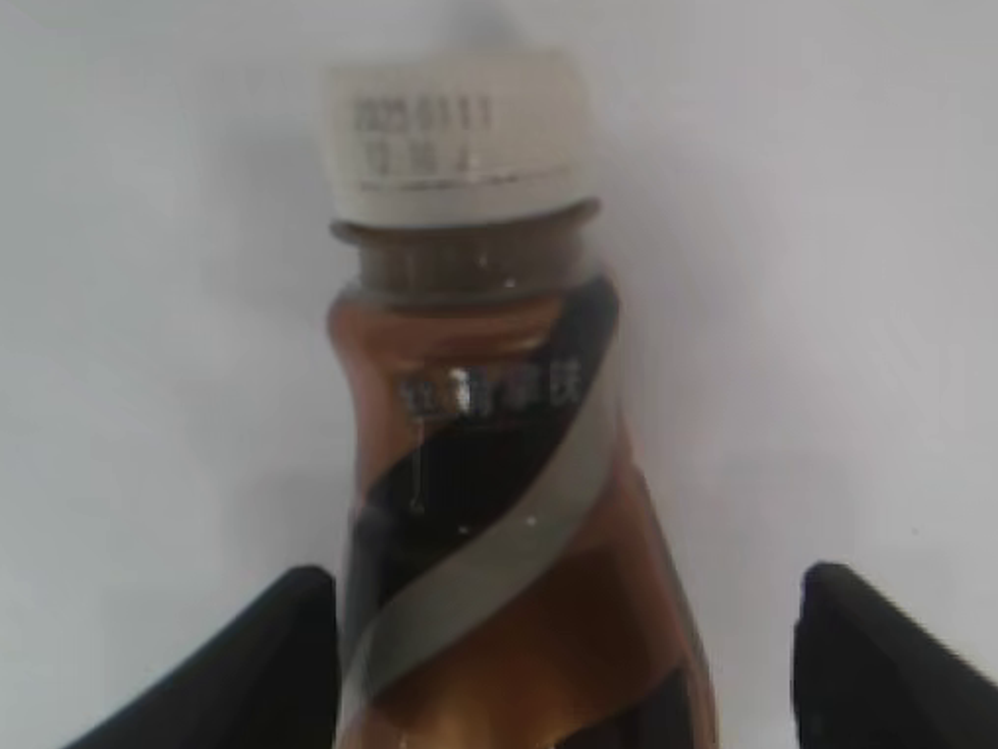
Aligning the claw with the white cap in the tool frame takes 0 in left and 2 in up.
